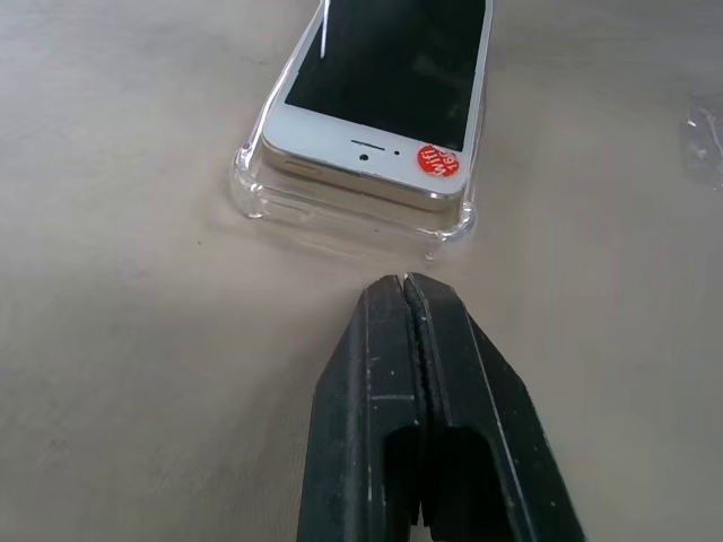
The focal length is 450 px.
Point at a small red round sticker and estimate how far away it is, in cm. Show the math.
Position in the image: (437, 163)
Edges: (418, 155), (457, 169)
Span in pixels = sqrt((457 - 418)**2 + (169 - 155)**2) = 41 px
Physical span ~ 1.1 cm
Depth = focal length * physical span / span in pixels = 450 * 1.1 / 41 = 12.1 cm
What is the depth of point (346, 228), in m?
0.112
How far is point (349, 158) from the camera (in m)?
0.108
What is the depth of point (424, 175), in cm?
10.9
